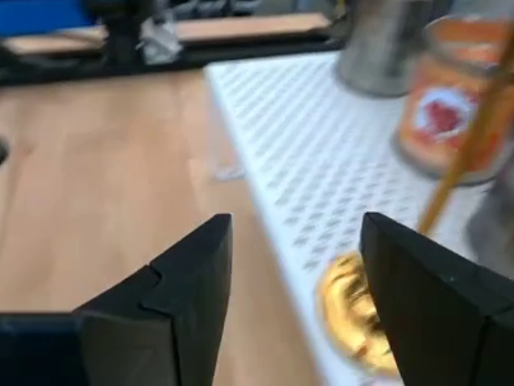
- Give the two-axis move, ignoring depth, that centers the gripper on the gold stemmed holder at [344, 294]. No need to be exact. Write numbers in words.
- Thirty-two millimetres right, seventy-eight millimetres down.
- Tool tip moves 200 millimetres along its heading. Still short of the gold stemmed holder at [344, 294] afterwards? Write 1 for yes and 0 for no.
- 0
